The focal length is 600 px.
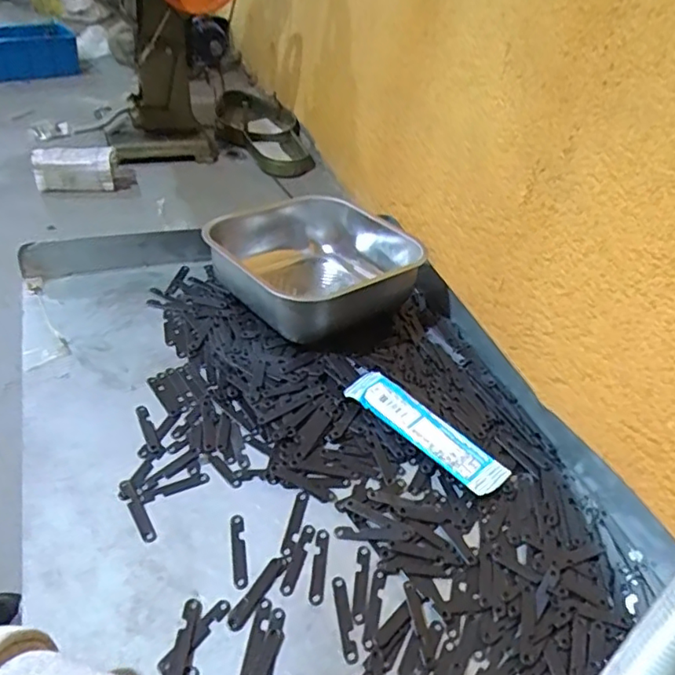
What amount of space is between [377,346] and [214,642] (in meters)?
0.291

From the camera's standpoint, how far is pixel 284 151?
8.577 feet

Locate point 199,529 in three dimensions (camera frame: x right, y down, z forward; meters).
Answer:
(-0.092, 0.129, 0.403)

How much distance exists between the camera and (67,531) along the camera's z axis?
392 mm

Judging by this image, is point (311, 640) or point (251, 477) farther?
point (251, 477)

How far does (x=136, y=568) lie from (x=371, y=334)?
11.38 inches

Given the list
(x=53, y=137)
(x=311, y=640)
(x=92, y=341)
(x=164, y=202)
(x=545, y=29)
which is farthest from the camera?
(x=164, y=202)

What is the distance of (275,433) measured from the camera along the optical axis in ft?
1.541

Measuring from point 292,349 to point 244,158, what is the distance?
2192 mm

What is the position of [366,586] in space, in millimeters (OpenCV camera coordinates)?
(19, 160, 386)

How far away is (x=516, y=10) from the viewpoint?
1423mm

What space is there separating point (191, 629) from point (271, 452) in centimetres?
13.9

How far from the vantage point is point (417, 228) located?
6.423ft

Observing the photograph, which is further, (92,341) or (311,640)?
(92,341)

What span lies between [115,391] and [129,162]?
2063mm

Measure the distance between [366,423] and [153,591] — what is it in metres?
0.200

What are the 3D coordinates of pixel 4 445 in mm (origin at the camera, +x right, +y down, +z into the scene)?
(-886, 287, 1596)

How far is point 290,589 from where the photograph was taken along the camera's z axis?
37.9cm

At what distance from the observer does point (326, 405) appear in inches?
19.49

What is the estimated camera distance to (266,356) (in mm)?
532

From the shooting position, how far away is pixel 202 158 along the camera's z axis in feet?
8.378

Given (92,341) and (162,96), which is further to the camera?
(162,96)

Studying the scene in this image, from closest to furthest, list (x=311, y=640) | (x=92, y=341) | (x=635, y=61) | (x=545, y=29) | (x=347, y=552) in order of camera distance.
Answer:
(x=311, y=640), (x=347, y=552), (x=92, y=341), (x=635, y=61), (x=545, y=29)
